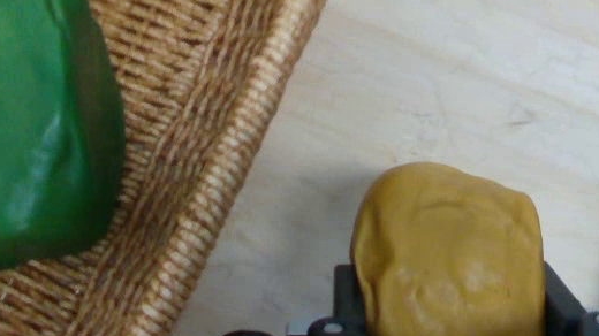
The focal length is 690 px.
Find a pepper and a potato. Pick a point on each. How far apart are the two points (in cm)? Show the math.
Pepper: at (30, 119), depth ≈ 18.2 cm
Potato: at (448, 279), depth ≈ 16.0 cm
Difference in the image plane ≈ 11.2 cm
Depth difference = 18.2 − 16.0 = 2.2 cm
Total distance = √(difference in the image plane² + depth difference²) = √(11.2² + 2.2²) = 11.4 cm
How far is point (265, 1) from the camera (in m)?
0.251
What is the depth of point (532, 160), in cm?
25.2
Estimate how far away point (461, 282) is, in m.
0.160
